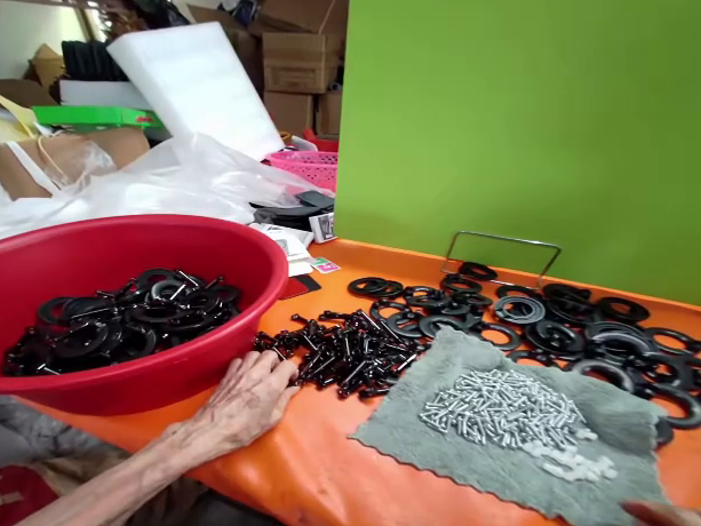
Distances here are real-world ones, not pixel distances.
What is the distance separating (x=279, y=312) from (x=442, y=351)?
0.215 m

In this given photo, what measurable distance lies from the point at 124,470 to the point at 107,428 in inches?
5.44

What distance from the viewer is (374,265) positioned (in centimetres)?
60.8

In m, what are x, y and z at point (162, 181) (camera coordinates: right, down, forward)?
(-0.324, -0.182, 0.613)

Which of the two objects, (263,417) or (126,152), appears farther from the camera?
(126,152)

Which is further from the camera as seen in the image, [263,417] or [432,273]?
[432,273]

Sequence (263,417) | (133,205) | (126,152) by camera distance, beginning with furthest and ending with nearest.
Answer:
(126,152), (133,205), (263,417)

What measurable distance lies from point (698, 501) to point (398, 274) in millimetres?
423

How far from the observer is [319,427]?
1.018ft

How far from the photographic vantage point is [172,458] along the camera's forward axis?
0.213 meters

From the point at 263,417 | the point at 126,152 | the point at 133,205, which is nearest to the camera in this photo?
the point at 263,417

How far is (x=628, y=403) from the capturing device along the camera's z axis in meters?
0.346

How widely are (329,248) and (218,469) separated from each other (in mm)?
482

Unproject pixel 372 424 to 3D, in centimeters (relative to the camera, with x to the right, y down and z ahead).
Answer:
(2.2, 20.1, 31.5)

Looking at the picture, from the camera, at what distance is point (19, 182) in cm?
59.2

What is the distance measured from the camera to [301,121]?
1.917 m

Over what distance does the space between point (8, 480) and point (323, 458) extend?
0.572 m

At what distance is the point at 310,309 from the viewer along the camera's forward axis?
1.567ft

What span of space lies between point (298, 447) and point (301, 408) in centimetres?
4.9

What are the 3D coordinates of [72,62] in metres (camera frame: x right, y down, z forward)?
(-0.573, -0.540, 0.760)

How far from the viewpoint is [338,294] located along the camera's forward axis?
51.6 cm

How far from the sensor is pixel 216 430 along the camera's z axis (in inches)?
9.44
